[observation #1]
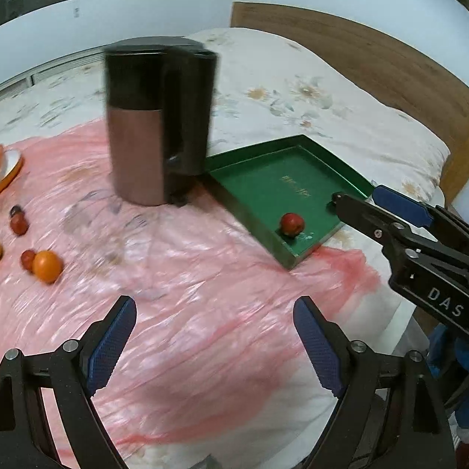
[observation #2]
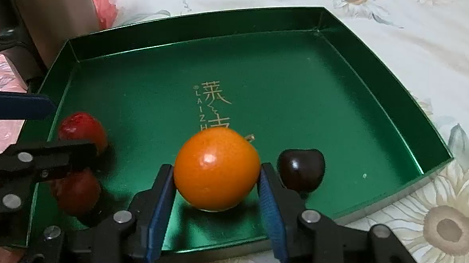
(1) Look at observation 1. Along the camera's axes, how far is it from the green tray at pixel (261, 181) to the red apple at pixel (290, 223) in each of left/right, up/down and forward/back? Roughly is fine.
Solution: Right 2 centimeters / down 8 centimeters / back 9 centimeters.
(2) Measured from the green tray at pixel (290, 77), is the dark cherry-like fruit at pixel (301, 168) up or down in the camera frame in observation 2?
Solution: Down.
